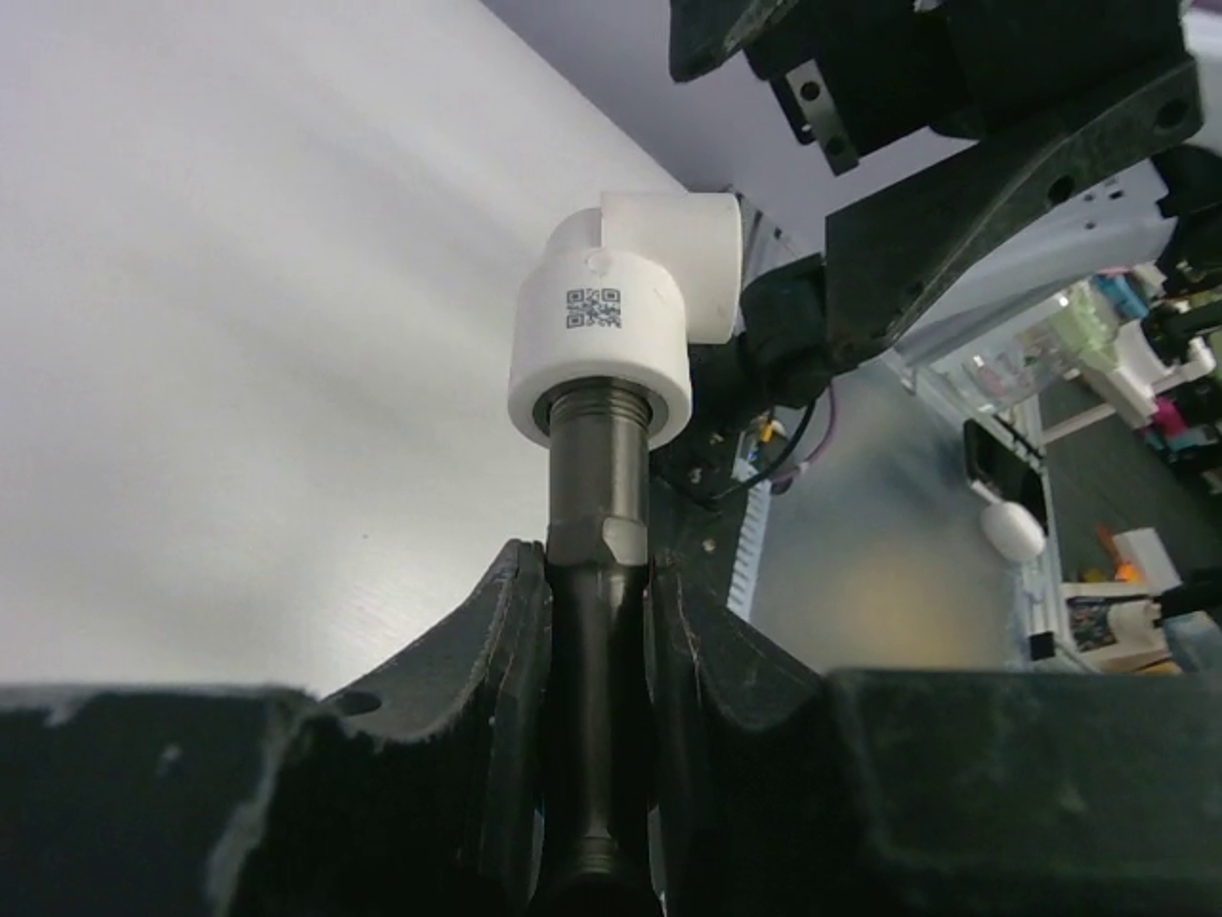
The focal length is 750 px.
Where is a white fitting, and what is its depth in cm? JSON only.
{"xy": [608, 306], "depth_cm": 14.6}
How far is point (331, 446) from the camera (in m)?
0.41
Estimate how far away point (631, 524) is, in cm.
13.6
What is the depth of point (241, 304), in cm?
41.0
